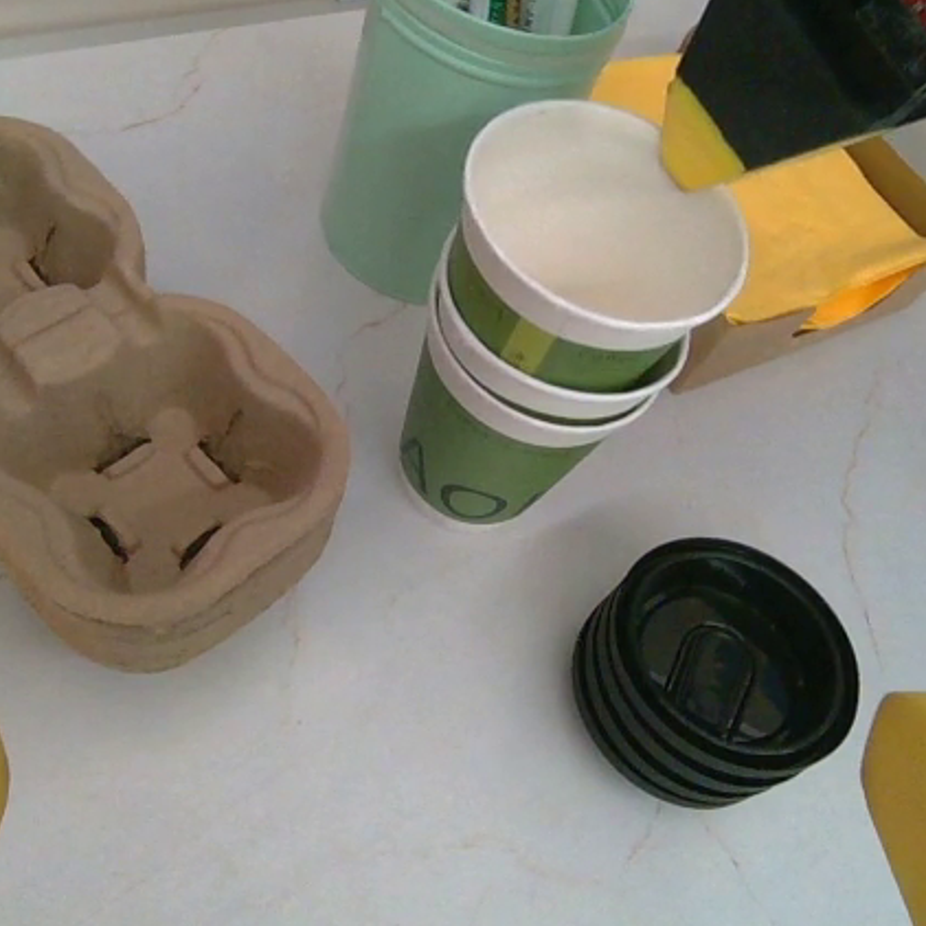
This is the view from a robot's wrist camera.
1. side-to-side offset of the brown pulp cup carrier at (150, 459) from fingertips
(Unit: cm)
left: 9.8
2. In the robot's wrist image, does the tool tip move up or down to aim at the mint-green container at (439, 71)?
up
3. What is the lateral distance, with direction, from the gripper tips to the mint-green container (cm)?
right: 0.5
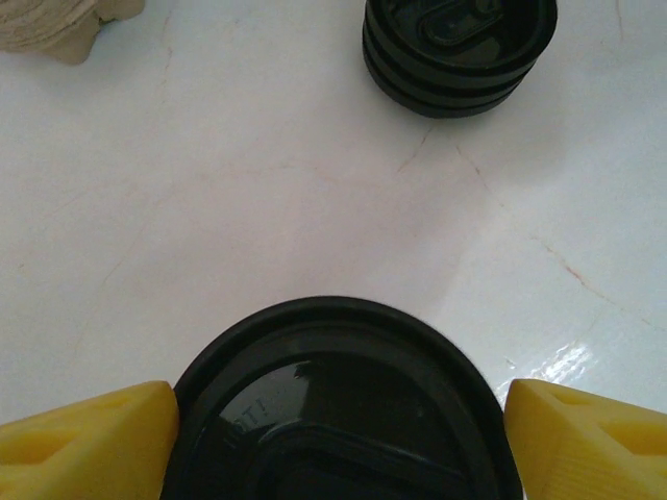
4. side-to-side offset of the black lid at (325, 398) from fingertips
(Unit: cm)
left: 0.3
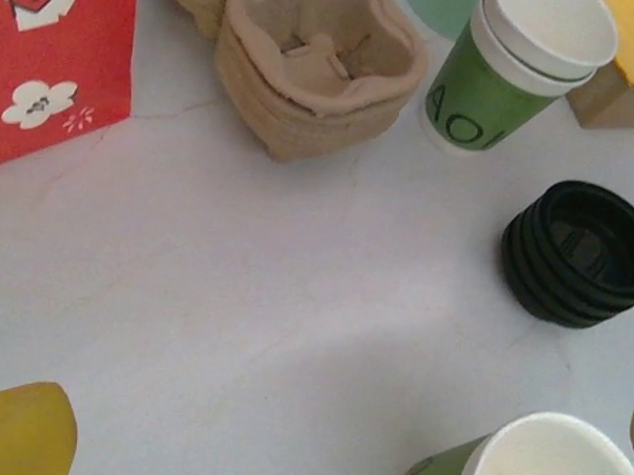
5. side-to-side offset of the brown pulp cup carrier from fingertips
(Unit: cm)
left: 1.7
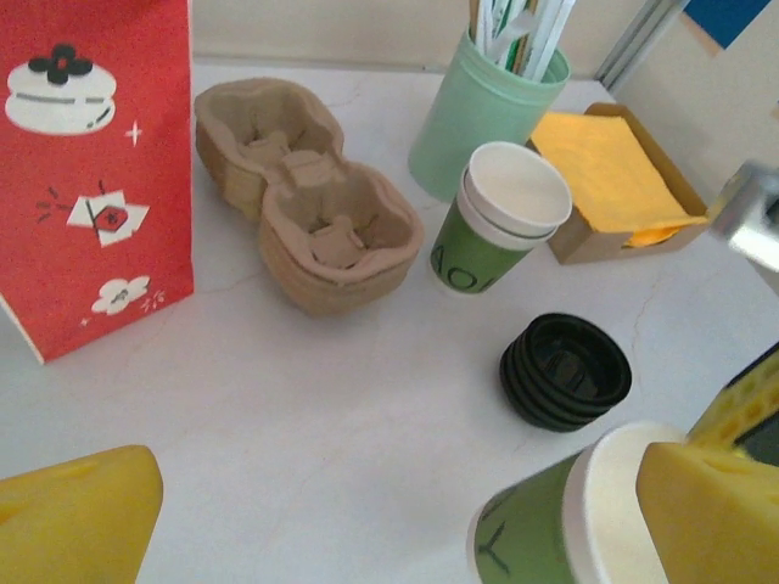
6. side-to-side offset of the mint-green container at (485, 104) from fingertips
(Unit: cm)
right: 8.0
